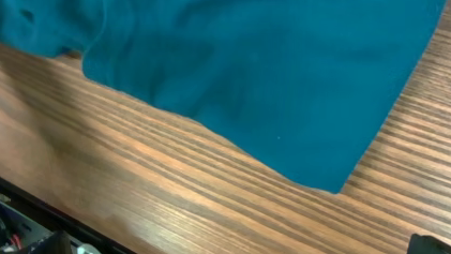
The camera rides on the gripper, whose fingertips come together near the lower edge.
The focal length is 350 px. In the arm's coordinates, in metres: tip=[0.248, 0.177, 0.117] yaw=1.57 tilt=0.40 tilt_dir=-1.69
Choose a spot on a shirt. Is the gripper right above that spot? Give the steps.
Shirt: pixel (261, 48)
Spot straight below the gripper: (332, 108)
Offset right in the image ≈ -0.046 m
Offset up in the image ≈ 0.031 m
Image right, in the arm's axes = (cos(yaw), sin(yaw)) = (cos(1.57), sin(1.57)) = (0.001, 1.000)
Image up, in the arm's axes = (-sin(yaw), cos(yaw)) = (-1.000, 0.001)
Move = offset right × image right + offset up × image up = -0.046 × (0.001, 1.000) + 0.031 × (-1.000, 0.001) = (-0.031, -0.046) m
New position = tip + move = (0.248, 0.177) + (-0.031, -0.046) = (0.217, 0.131) m
Length of the move = √((-0.031)² + (-0.046)²) = 0.055 m
Lined up (within 0.02 m)? 0.055 ≥ 0.02, so no
